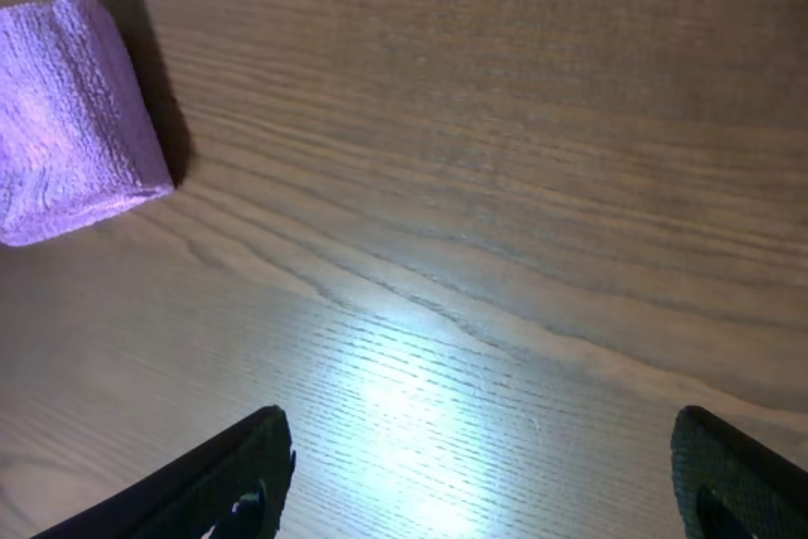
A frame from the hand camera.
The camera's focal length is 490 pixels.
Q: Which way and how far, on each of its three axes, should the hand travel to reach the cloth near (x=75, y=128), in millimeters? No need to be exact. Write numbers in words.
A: Left two hundred nine millimetres, up thirty-three millimetres, forward one hundred eighty-five millimetres
